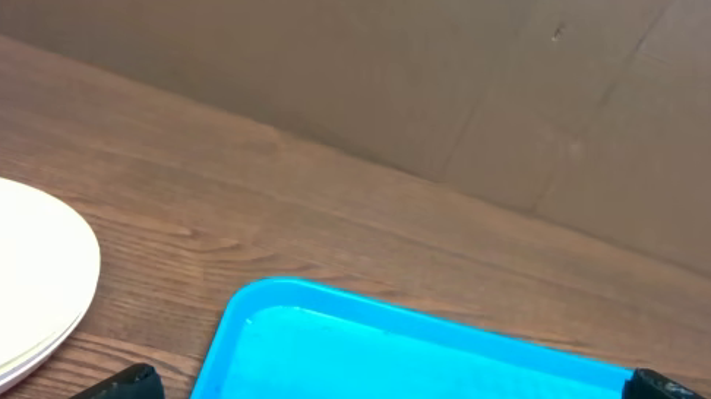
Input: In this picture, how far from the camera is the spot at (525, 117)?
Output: 23.1 inches.
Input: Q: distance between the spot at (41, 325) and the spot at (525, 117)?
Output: 20.8 inches.
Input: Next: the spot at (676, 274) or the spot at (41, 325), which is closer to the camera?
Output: The spot at (41, 325).
